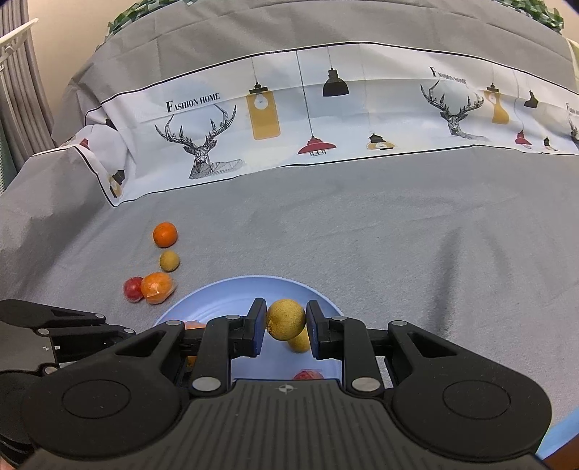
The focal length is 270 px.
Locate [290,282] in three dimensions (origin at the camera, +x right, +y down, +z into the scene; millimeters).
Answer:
(3, 39, 262)

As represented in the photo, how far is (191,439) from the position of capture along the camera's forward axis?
0.04 m

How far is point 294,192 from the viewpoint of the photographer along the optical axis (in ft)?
1.41

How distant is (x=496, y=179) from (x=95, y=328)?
23.34 inches

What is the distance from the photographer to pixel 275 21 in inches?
17.51

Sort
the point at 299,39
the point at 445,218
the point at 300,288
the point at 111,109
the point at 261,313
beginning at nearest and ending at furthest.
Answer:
the point at 261,313
the point at 300,288
the point at 445,218
the point at 299,39
the point at 111,109

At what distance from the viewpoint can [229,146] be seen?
57.7 cm

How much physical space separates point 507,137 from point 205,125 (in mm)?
785

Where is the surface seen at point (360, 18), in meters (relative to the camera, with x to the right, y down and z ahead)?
(0.163, -0.497, 0.429)

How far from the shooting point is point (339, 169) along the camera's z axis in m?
0.47

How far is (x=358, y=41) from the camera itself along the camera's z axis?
1.489ft

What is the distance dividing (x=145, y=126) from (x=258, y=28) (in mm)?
342

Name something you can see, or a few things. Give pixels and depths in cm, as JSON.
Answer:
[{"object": "plate", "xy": [231, 293], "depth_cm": 27.4}, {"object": "yellow-brown longan", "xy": [285, 319], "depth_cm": 13.2}]

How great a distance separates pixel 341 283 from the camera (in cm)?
28.5

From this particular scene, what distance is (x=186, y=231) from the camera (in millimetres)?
396

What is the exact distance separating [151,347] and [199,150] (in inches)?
22.83

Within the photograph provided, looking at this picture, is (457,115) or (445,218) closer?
(445,218)
